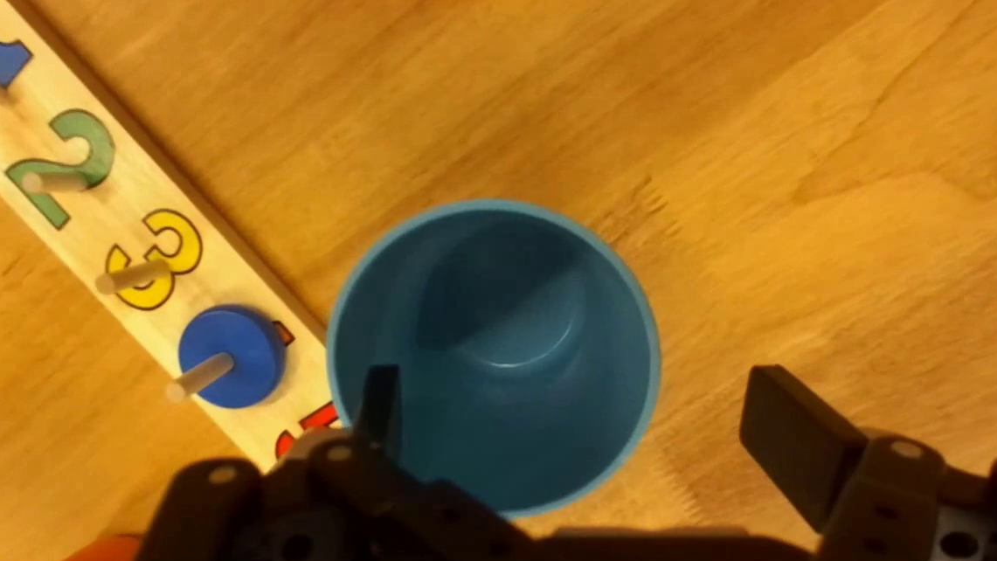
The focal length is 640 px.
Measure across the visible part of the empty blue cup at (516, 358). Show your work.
Physical size ≈ 7.7 cm
Endpoints: (346, 281), (649, 419)
Apparent size = √((649 - 346)² + (419 - 281)²) = 333 px
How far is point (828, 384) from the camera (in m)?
0.224
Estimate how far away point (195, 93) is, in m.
0.232
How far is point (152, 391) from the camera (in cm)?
26.1
